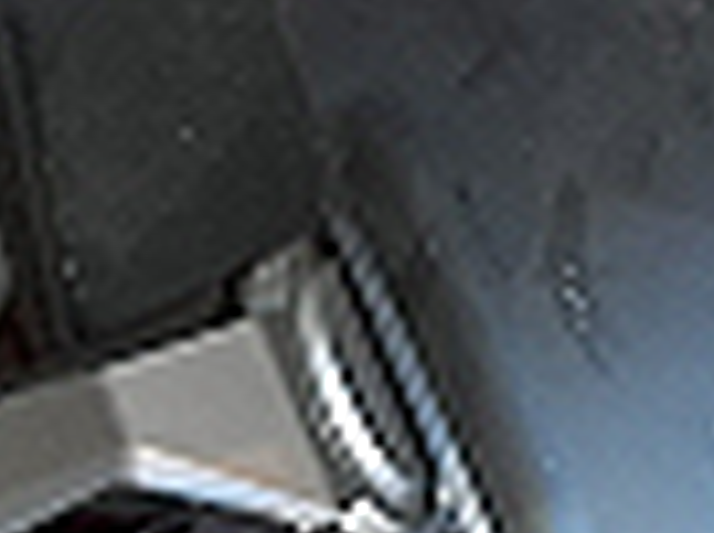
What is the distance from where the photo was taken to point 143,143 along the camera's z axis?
513mm

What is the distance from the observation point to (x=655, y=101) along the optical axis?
0.384 metres

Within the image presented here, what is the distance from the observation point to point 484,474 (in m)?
0.402

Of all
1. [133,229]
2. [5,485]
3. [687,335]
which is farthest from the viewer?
[133,229]

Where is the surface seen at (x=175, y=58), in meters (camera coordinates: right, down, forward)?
(-0.098, -0.114, 0.513)

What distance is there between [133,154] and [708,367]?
31.7 centimetres

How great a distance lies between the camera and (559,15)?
0.401m

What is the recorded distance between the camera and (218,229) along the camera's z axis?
1.593 feet

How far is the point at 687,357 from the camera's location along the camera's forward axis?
0.376 m

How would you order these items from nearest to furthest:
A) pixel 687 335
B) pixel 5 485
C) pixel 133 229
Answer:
pixel 5 485 < pixel 687 335 < pixel 133 229

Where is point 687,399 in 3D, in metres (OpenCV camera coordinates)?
(0.136, 0.054, 0.376)

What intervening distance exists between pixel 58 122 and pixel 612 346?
0.337 m

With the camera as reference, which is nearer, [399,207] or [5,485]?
[5,485]

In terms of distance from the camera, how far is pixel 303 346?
0.348 metres

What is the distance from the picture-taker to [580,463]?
0.390 meters

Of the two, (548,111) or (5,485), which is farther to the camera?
(548,111)

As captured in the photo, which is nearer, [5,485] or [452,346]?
[5,485]

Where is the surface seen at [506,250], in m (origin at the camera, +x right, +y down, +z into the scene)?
(0.066, -0.007, 0.404)

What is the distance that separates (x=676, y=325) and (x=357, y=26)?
200 mm

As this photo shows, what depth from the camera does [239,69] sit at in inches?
19.46

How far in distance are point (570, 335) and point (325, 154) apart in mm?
142

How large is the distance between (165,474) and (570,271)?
19.6 centimetres

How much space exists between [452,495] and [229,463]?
122mm
